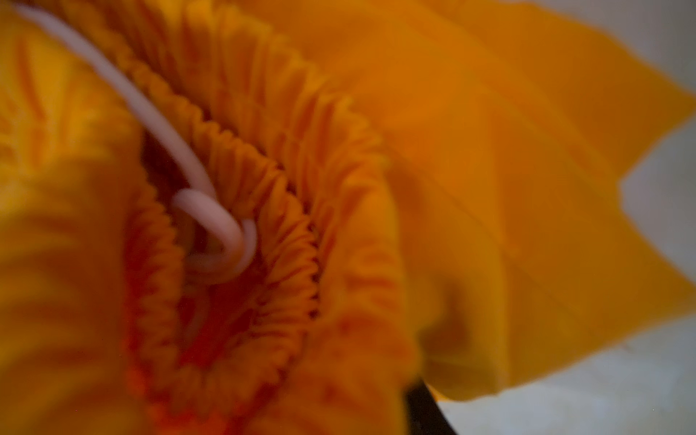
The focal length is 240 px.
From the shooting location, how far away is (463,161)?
0.062 metres

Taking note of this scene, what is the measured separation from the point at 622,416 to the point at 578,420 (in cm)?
1.3

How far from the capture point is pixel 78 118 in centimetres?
4.9

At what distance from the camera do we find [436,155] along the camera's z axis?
6.1cm

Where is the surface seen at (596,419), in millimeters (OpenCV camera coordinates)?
(90, 68, 87)

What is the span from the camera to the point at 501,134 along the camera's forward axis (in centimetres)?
6.3

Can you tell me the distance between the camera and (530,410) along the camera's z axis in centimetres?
9.2

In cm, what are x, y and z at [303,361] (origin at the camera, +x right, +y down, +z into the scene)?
(-1.1, 3.6, 6.5)

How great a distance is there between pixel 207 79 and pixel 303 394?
0.242 ft

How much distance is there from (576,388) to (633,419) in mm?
21

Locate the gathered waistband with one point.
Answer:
[287,211]

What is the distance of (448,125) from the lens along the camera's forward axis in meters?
0.061

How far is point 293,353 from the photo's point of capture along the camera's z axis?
0.240 ft

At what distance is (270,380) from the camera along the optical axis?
0.227 feet

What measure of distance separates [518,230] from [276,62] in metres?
0.074
